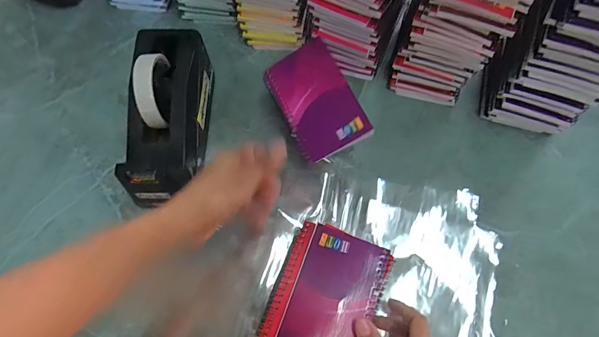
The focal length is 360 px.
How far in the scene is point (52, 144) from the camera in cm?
47.9

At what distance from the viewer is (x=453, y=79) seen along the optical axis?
0.474 meters

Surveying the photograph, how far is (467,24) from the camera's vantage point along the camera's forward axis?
1.282 feet

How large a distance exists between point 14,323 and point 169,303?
181 mm

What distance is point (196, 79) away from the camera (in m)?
0.435

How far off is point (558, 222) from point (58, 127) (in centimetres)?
64.7

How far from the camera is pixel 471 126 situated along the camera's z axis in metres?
0.491

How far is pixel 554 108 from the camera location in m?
0.430

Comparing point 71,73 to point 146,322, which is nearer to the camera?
point 146,322

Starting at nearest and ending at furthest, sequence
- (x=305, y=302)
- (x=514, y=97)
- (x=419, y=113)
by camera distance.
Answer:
(x=305, y=302) → (x=514, y=97) → (x=419, y=113)

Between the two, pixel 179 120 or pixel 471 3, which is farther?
pixel 179 120

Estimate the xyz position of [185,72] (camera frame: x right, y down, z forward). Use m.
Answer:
(-0.133, -0.112, 0.419)

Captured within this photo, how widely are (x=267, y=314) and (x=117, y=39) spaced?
0.477 m

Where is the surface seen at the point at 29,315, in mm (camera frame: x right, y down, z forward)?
(-182, 99, 242)

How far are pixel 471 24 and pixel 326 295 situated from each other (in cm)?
32.5

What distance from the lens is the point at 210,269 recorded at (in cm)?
42.5

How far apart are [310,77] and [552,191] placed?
0.332 m

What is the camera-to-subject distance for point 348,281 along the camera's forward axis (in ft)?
1.174

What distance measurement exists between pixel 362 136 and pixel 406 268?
0.159 m

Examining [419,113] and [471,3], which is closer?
[471,3]

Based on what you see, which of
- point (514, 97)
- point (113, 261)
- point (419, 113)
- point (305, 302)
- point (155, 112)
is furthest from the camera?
point (419, 113)

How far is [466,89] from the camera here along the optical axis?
51.0 cm

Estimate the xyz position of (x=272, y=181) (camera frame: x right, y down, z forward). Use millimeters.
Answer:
(-28, 13, 377)
